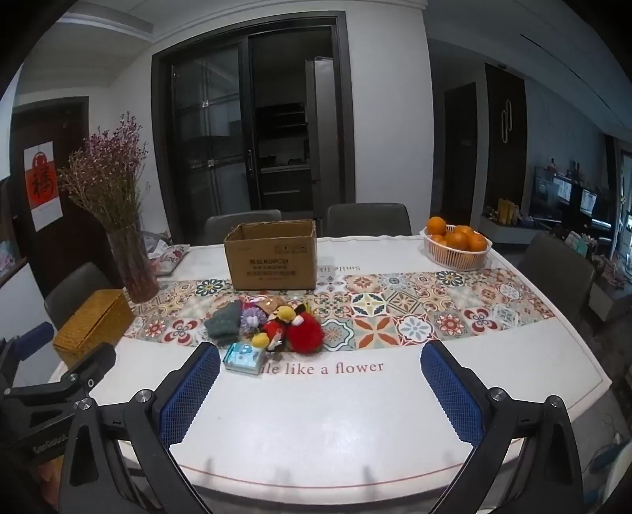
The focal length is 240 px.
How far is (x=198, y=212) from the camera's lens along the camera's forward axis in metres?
1.895

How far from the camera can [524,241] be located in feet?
6.998

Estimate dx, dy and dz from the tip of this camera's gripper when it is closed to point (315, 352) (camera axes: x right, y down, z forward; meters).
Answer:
(-0.010, 0.123, 0.337)

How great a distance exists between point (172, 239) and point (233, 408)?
198.6cm

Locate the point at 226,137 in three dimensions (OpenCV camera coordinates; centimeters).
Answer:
(-72.4, -104.3, 157.6)

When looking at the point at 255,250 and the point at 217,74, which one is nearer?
the point at 255,250

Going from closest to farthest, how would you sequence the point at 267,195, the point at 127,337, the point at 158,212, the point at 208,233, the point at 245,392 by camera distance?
the point at 245,392 → the point at 127,337 → the point at 208,233 → the point at 158,212 → the point at 267,195

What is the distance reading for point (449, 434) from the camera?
28.3 cm

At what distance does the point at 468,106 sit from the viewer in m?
2.187

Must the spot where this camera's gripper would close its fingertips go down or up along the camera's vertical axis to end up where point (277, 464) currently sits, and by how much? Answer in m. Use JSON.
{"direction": "down", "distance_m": 0.244}

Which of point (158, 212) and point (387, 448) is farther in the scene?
point (158, 212)

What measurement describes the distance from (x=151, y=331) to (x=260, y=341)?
35.6 cm

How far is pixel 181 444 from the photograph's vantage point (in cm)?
27.9

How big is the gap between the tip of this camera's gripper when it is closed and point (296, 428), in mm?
290

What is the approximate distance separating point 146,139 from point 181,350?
1.946m

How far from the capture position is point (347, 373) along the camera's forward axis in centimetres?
41.8

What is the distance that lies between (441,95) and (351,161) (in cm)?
285.7

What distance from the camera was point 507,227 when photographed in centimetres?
209.4

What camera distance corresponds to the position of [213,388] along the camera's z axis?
387 millimetres

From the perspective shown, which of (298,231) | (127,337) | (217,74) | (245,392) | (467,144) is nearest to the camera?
(245,392)

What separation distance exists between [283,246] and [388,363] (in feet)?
1.197

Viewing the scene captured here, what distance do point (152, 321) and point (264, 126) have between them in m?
3.670

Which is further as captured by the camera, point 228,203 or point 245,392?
point 228,203

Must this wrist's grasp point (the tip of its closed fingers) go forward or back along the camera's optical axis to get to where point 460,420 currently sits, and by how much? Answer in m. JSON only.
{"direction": "back", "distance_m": 0.061}

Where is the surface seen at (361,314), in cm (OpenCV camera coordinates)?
(9.7, 9.8, 56.0)

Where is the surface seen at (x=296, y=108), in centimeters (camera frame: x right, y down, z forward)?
(-35.2, -250.9, 310.4)

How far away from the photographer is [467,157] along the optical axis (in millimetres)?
2553
